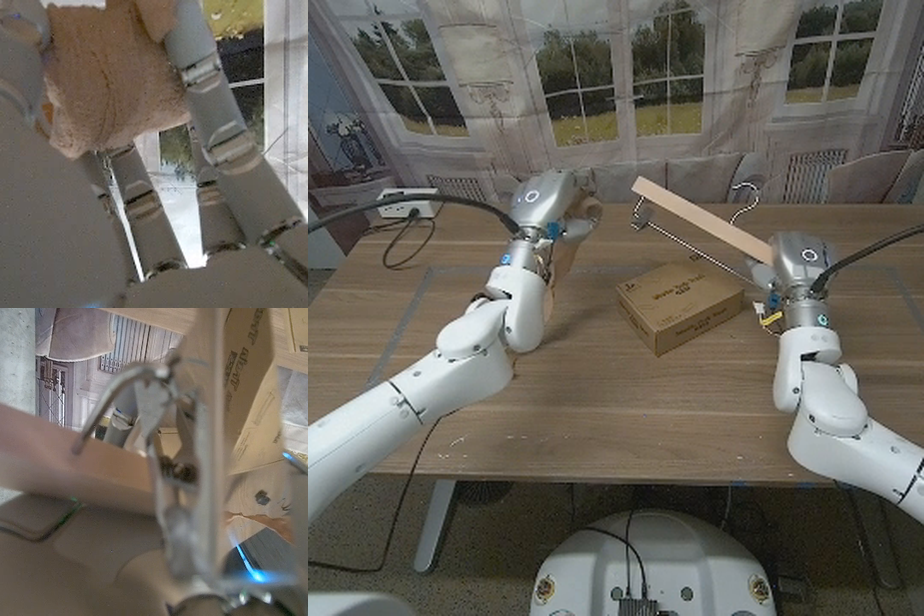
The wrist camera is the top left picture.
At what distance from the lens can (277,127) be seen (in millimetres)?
436

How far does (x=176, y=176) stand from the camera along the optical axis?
484mm

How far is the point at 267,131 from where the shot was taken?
0.439 m

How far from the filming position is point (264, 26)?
428mm

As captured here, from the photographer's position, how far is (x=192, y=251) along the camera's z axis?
1.632ft

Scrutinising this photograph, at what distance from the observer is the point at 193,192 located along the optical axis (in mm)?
477
